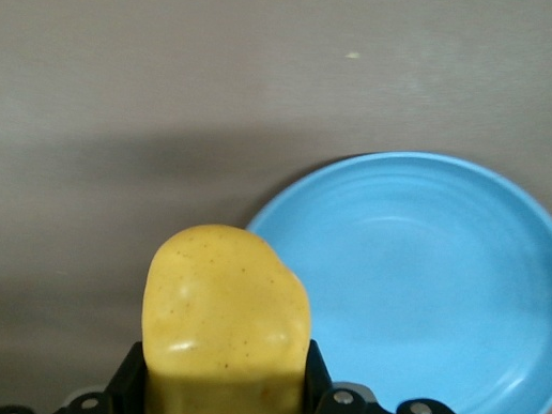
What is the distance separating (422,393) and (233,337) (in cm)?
18.4

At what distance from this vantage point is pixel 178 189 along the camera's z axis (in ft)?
0.828

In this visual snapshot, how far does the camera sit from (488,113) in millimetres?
230

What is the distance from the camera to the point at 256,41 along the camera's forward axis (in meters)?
0.232

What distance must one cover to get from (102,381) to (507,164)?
294mm

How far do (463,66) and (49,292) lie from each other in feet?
0.959

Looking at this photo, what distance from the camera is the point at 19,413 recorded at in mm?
103

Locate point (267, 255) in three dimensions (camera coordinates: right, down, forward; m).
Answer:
(-0.003, 0.016, 0.138)

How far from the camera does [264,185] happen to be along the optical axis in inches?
9.74

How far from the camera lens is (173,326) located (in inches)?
4.79

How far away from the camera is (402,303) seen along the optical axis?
0.245 meters

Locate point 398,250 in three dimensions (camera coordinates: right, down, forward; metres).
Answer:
(0.070, 0.025, 0.240)

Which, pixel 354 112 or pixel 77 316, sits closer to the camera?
pixel 354 112

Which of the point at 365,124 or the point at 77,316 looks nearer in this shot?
the point at 365,124

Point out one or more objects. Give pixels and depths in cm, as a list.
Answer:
- light-blue plate (443,272): 24.1 cm
- yellow potato (225,337): 11.9 cm

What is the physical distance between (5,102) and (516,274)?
320 millimetres

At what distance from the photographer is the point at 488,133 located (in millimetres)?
232
